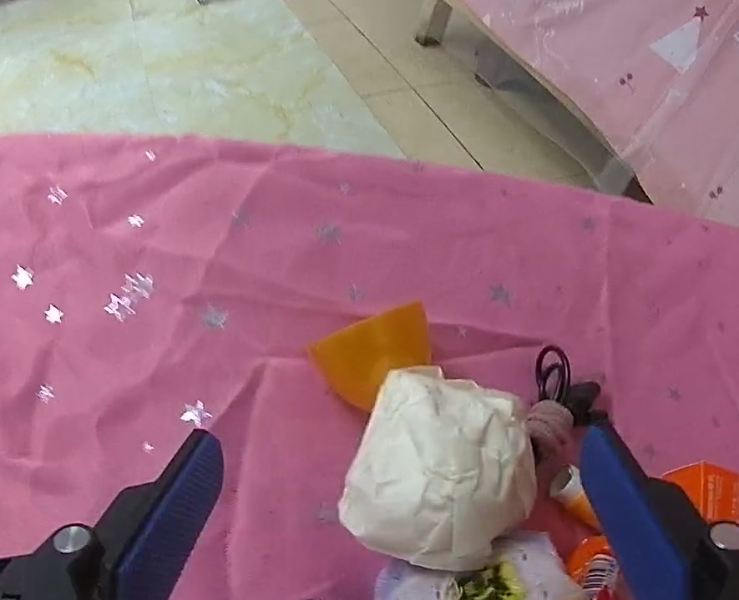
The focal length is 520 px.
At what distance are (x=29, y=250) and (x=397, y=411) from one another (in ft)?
0.588

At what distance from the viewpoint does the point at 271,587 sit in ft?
0.466

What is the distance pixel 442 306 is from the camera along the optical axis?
20.7cm

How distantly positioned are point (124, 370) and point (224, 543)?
0.239ft

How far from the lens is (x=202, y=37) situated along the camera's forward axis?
1.562 m

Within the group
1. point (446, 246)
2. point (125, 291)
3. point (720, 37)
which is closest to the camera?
point (125, 291)

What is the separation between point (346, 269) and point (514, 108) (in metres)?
1.491

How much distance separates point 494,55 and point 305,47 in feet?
2.124

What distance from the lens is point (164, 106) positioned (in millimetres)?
1345

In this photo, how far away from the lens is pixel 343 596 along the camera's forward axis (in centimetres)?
14.4

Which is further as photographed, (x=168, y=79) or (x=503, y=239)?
(x=168, y=79)

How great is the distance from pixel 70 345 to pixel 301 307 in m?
0.094

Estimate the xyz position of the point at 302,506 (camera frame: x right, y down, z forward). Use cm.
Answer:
(-2.3, 6.8, 15.8)

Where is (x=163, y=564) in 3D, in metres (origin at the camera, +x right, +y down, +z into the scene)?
(-0.038, 0.047, 0.079)

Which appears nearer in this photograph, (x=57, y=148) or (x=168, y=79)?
(x=57, y=148)

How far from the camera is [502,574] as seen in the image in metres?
0.113

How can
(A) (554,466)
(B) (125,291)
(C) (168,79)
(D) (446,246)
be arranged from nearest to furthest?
1. (A) (554,466)
2. (B) (125,291)
3. (D) (446,246)
4. (C) (168,79)

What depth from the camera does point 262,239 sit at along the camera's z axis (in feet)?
0.697

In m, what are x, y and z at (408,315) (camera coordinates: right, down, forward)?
(0.012, 0.005, 0.162)

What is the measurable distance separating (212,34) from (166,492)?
185.8cm

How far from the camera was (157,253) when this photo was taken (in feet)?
0.662

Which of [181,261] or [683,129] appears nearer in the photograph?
[181,261]

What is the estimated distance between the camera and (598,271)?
0.229 m
